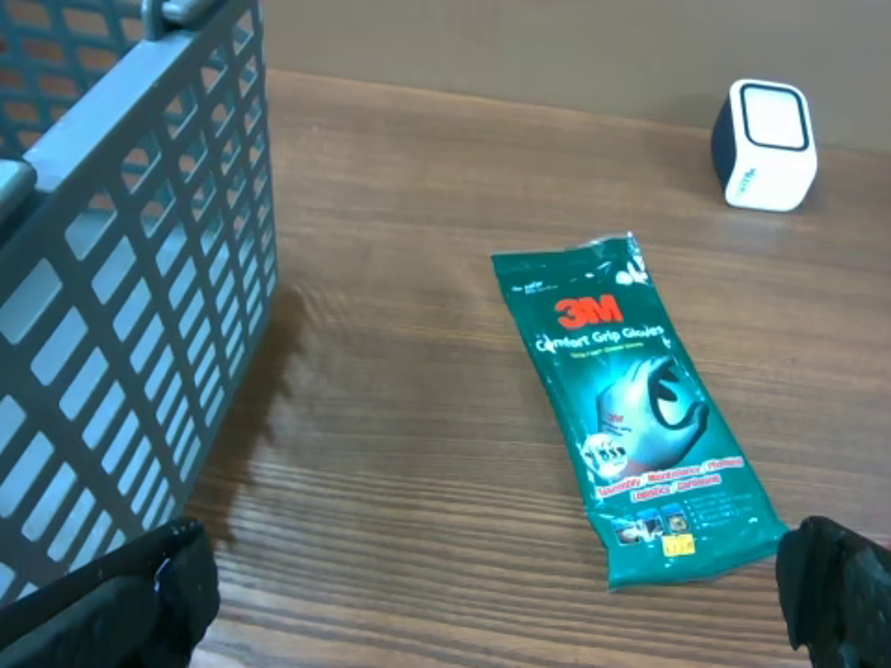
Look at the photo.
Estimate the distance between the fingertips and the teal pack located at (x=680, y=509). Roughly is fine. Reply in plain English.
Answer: 33 centimetres in a straight line.
